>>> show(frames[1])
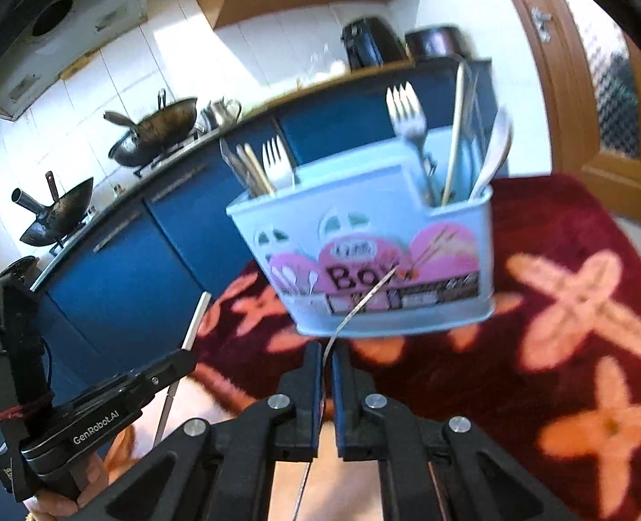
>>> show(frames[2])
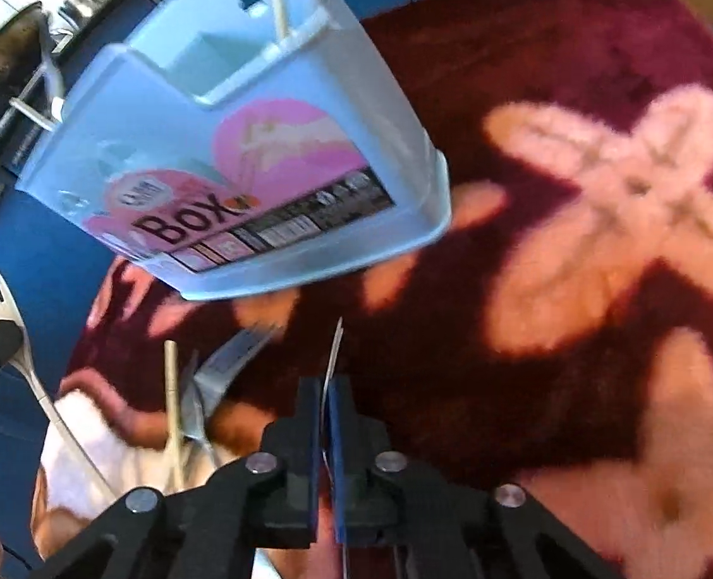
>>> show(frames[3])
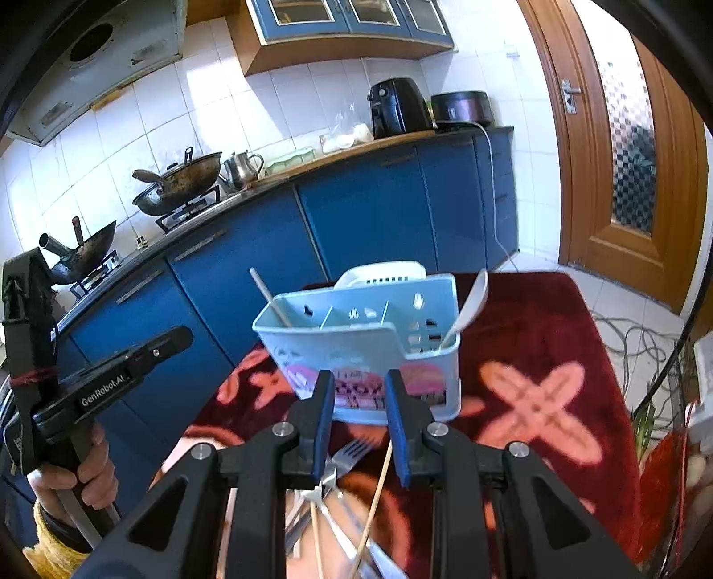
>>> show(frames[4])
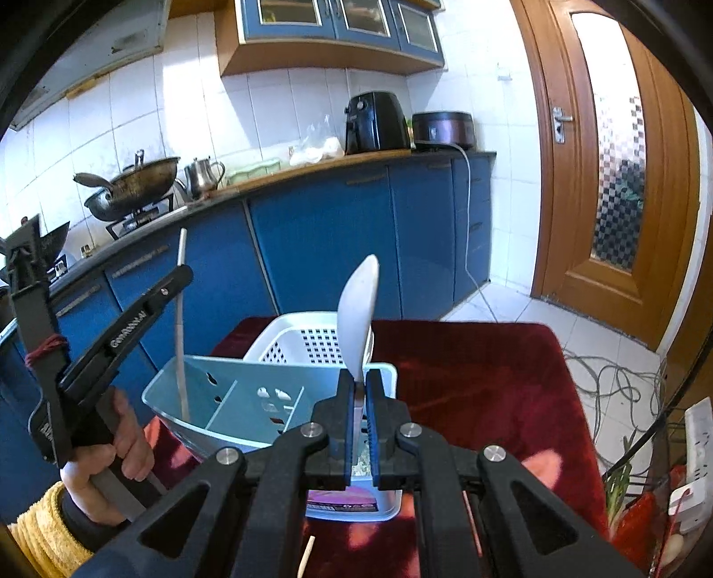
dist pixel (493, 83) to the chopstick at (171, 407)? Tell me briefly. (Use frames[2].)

Approximately 25.3 cm.

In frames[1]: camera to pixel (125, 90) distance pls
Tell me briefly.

It's about 73.6 cm away.

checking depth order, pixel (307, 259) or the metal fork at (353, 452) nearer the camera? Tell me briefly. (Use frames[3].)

That would be the metal fork at (353, 452).

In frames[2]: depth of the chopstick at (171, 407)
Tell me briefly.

Around 17.5 cm.

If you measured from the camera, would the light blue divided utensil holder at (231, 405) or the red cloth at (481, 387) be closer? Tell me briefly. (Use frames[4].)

The light blue divided utensil holder sits closer.

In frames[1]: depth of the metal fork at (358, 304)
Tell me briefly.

Roughly 21.1 cm.

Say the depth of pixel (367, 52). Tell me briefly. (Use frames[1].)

Somewhere near 89.1 cm.

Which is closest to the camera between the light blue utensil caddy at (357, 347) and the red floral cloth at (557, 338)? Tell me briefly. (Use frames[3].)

The light blue utensil caddy, it seems.

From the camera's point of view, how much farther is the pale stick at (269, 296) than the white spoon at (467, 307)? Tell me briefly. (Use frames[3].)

The gap is 7.3 cm.

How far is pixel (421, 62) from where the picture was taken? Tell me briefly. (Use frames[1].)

Somewhere near 75.7 cm.

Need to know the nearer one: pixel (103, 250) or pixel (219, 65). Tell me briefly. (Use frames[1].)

Pixel (103, 250) is in front.

